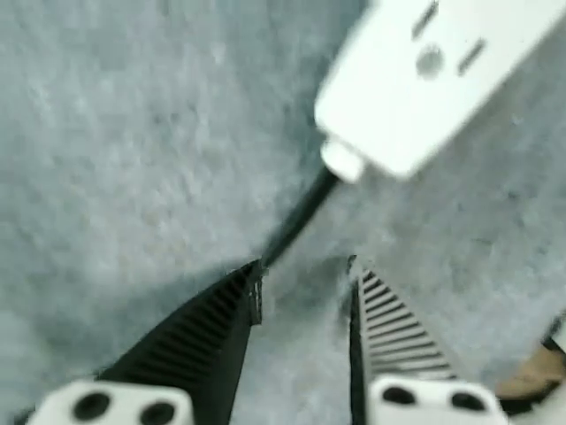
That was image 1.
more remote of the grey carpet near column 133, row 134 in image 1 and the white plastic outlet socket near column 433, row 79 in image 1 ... The grey carpet.
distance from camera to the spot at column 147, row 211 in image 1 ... 4.6 in.
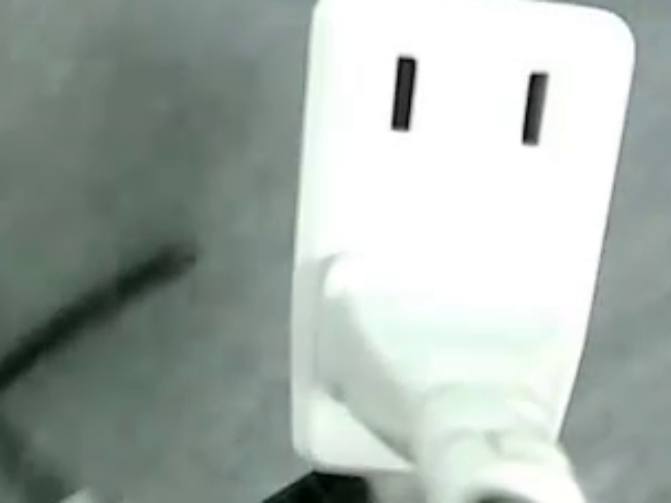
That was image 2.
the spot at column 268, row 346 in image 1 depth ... 5.6 in.
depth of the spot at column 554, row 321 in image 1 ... 5.6 in.
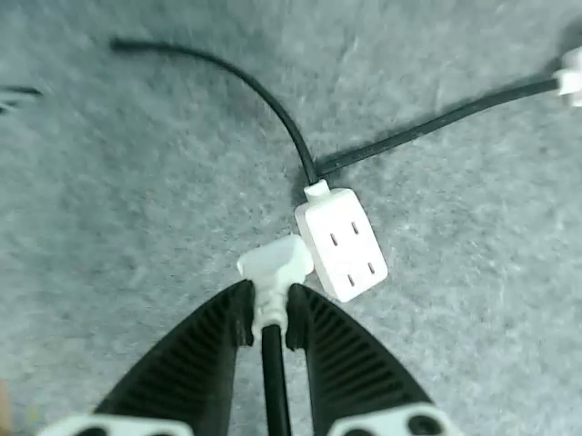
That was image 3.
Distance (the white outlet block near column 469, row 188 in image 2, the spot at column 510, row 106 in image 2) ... 0.4 in.
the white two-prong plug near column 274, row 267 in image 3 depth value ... 5.4 in.
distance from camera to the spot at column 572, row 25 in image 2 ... 4.3 in.
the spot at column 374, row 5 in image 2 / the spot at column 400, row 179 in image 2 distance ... 0.7 in.
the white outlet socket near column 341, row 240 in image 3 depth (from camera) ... 7.4 in.
